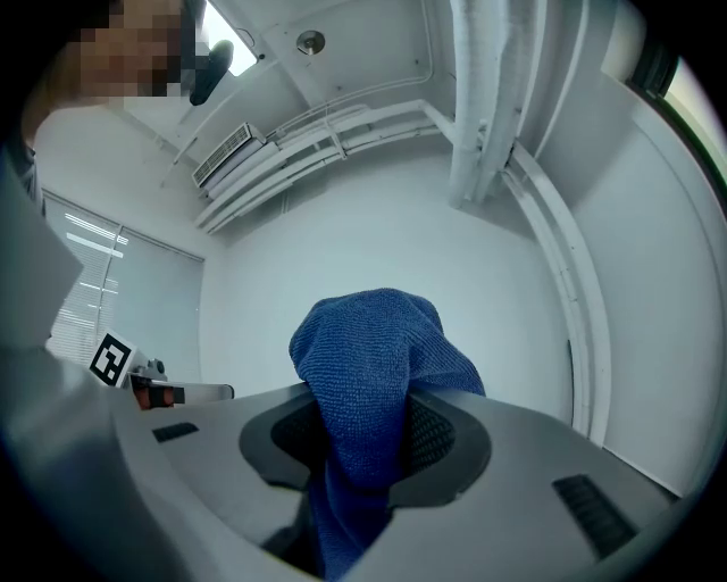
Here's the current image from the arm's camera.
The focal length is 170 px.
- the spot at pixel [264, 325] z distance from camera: 145.6 cm
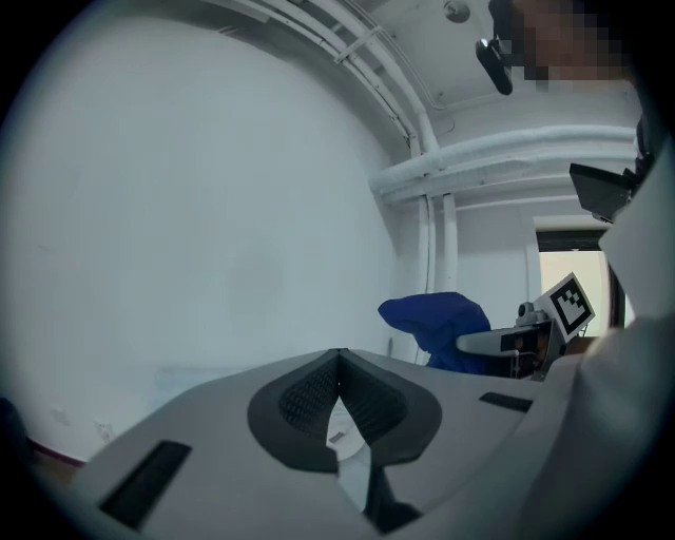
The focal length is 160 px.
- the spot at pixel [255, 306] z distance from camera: 60.3 cm
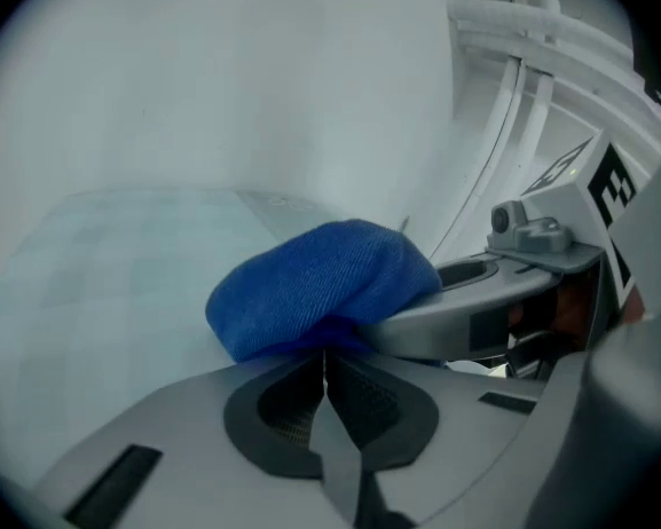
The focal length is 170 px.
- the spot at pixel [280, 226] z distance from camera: 37.5 cm
